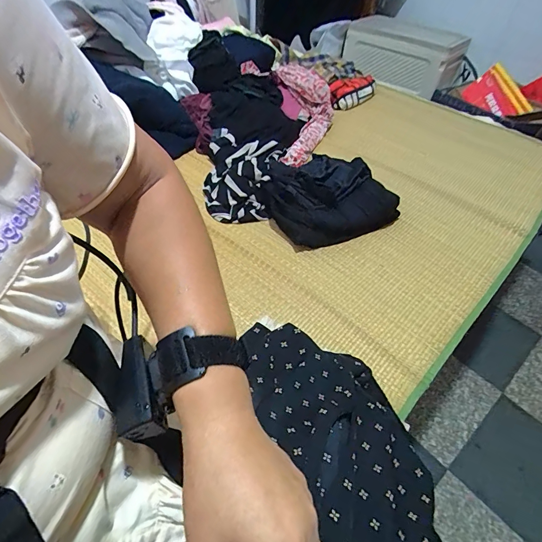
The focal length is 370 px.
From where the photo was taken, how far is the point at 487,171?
90.9 centimetres

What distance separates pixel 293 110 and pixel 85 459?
0.97 meters

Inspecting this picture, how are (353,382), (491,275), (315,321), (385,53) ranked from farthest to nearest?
(385,53) → (491,275) → (315,321) → (353,382)

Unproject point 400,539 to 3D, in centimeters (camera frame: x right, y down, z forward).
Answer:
(11.6, 24.1, 32.8)

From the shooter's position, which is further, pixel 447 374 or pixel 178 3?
pixel 178 3

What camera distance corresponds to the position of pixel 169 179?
0.29 m

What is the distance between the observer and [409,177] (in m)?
0.88

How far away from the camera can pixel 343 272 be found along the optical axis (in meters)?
0.66

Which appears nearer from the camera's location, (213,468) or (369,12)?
(213,468)

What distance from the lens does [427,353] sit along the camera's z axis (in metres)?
0.55

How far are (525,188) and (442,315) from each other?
20.69 inches

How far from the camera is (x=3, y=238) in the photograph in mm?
167

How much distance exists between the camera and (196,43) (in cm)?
105.0

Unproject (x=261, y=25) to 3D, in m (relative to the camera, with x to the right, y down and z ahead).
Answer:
(-0.039, -1.066, 1.589)

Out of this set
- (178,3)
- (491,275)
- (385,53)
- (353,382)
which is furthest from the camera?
(385,53)

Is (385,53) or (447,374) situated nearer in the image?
(447,374)

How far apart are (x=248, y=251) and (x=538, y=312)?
116.4cm

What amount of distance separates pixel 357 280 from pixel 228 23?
97.0 cm

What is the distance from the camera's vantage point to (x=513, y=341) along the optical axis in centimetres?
118.8

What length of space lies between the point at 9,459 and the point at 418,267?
64.0 centimetres

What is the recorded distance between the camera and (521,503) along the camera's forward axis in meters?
0.85

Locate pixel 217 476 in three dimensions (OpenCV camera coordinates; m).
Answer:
(-0.030, 0.115, 0.205)

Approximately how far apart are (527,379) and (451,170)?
673mm
